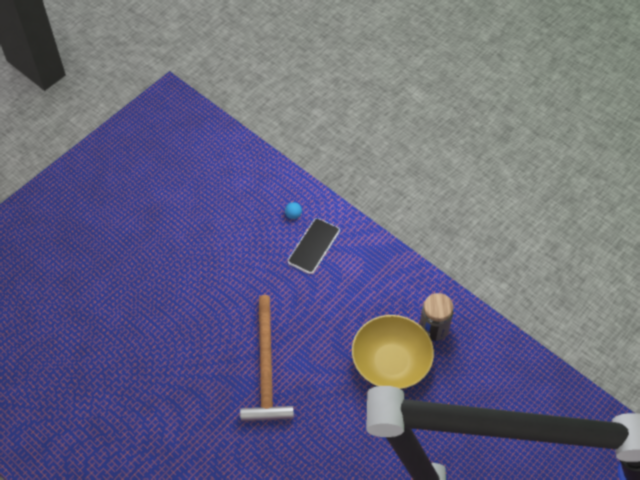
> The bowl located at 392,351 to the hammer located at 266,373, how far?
Approximately 28cm.
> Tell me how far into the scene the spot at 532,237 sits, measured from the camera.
It's 339cm away.
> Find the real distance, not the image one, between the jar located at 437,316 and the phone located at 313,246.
Around 37cm.
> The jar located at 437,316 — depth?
217cm, roughly.
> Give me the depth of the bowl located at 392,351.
224cm from the camera.
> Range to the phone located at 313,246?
Roughly 238cm from the viewpoint.
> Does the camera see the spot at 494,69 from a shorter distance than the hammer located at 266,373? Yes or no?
No
